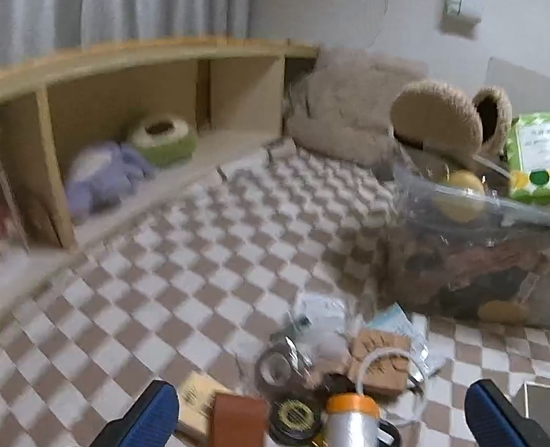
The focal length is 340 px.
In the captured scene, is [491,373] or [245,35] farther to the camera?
[245,35]

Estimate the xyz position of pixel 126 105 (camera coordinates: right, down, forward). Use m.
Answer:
(-0.365, -0.300, 0.745)

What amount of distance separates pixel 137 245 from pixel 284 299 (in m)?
0.251

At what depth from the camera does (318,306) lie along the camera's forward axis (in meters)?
0.424

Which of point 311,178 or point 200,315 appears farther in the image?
point 311,178

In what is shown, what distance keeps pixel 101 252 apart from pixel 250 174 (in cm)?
38.7

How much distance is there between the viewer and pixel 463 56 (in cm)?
93.3

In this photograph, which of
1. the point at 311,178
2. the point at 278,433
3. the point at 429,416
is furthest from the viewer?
the point at 311,178

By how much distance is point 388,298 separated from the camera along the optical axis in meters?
0.446

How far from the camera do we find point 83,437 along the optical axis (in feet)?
0.769

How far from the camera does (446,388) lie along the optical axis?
1.043 ft

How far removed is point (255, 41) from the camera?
2.496 ft

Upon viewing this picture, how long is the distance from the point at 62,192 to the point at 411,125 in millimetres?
472

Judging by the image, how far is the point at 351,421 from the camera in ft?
0.764

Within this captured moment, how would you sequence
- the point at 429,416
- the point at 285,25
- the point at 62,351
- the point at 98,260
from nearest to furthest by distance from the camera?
1. the point at 429,416
2. the point at 62,351
3. the point at 98,260
4. the point at 285,25

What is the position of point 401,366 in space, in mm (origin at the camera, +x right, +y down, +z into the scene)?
(132, 148, 316)

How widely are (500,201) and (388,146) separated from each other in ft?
1.838

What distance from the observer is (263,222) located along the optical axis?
60.3cm

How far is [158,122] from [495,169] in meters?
0.686

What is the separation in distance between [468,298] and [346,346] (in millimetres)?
211

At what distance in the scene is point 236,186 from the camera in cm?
72.0

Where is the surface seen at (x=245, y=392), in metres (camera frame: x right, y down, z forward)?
(-0.032, 0.165, 0.307)

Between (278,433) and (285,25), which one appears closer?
(278,433)
